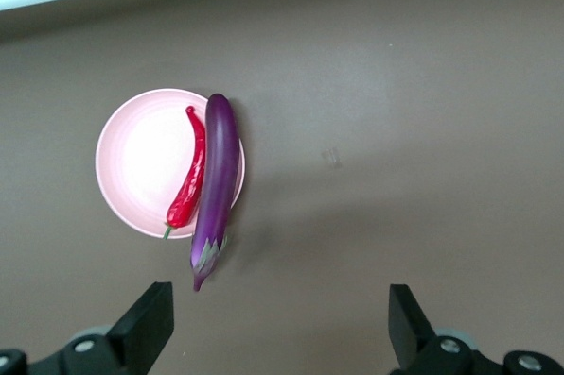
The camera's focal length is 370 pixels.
Q: Point the gripper at the purple eggplant near (221,136): going by the camera picture, up or down?
A: Up, as the camera sees it.
Q: To center the gripper on the purple eggplant near (221,136), go left or right?
A: My answer: left.
Q: How far should the hand move laterally to line up with the red chili pepper near (184,207)?
A: Estimate: 147 mm left.
Q: Is the pale pink plate near (144,157) leftwards compared to the claw? (yes/no)
A: yes
Q: how far do the fingers have to go forward to get to the purple eggplant near (221,136)
A: Approximately 277 mm.
Q: Forward gap along the approach axis between gripper tips and the red chili pepper near (184,207)?
A: Around 305 mm forward.
Q: Please report the distance between the lens and the pale pink plate near (144,157).
A: About 497 mm.
